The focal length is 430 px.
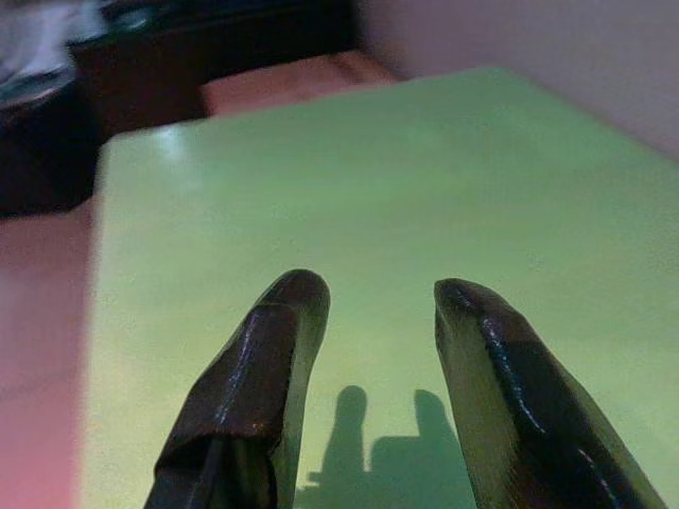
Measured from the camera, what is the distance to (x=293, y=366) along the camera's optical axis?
0.217ft

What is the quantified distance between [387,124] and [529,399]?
35.4 cm

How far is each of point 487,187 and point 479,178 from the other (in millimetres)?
12

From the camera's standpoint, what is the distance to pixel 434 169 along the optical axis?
1.074ft

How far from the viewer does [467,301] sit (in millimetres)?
84

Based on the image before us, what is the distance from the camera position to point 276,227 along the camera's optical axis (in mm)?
284

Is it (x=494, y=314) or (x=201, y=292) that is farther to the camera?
(x=201, y=292)

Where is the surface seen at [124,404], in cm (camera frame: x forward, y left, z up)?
(19.3, 9.9, -6.7)

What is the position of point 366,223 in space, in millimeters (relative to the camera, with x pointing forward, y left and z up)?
(283, -15, 21)

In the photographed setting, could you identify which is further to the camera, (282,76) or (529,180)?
(282,76)

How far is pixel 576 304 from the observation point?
223 mm

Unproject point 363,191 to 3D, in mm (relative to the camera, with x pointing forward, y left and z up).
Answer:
(311, -14, 46)

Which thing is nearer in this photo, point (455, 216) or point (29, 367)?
point (455, 216)

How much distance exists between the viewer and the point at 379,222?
28.4cm

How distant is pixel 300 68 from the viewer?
0.801m

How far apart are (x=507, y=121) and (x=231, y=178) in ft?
0.794

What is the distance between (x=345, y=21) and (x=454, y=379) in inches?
35.10

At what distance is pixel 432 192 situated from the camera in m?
0.305

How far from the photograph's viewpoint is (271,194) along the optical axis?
0.313 m

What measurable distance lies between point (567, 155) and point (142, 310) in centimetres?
31.8

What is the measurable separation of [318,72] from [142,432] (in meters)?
0.723

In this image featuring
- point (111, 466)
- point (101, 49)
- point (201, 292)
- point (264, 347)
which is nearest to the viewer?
point (264, 347)

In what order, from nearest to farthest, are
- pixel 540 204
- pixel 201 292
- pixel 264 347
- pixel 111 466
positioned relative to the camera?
pixel 264 347 < pixel 111 466 < pixel 201 292 < pixel 540 204
